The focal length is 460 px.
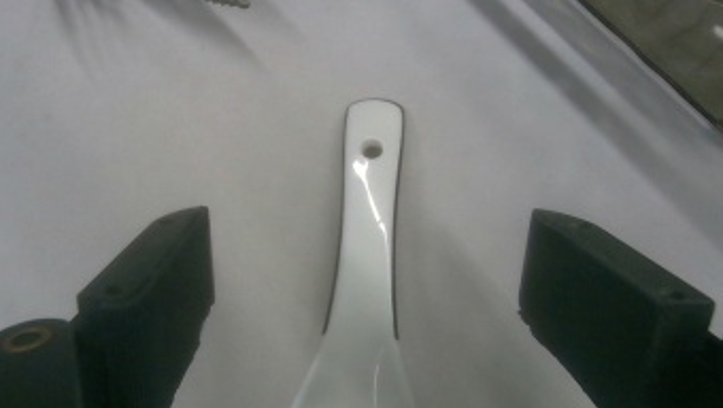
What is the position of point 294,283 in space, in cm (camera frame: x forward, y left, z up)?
(13.1, 1.9, -2.3)

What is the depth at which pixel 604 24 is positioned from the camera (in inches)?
5.72

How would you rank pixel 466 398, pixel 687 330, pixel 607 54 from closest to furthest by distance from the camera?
pixel 687 330 < pixel 466 398 < pixel 607 54

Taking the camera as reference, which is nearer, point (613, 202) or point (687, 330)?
point (687, 330)

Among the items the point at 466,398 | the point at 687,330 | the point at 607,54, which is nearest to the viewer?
the point at 687,330

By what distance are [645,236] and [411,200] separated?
64mm

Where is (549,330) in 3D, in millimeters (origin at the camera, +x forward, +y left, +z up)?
(91, -36, -24)

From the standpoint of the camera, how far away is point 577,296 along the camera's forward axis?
8.3cm

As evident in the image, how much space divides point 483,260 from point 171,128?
4.07 inches

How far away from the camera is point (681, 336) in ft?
0.220

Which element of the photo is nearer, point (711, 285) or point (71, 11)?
point (711, 285)

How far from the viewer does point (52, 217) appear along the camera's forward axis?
0.137 metres

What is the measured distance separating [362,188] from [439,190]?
0.082 ft

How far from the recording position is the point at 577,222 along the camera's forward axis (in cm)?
9.1

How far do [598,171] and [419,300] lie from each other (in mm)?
63

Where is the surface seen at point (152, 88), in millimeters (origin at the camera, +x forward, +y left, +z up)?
(147, 69, 38)

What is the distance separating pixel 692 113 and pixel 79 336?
162 mm

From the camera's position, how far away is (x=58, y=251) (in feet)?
0.441

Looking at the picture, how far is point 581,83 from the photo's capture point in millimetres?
144

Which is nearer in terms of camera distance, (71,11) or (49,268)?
(49,268)

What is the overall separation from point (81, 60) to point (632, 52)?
0.176m

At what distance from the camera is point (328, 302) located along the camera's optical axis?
0.130 meters

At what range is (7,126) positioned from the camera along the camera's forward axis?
0.145m
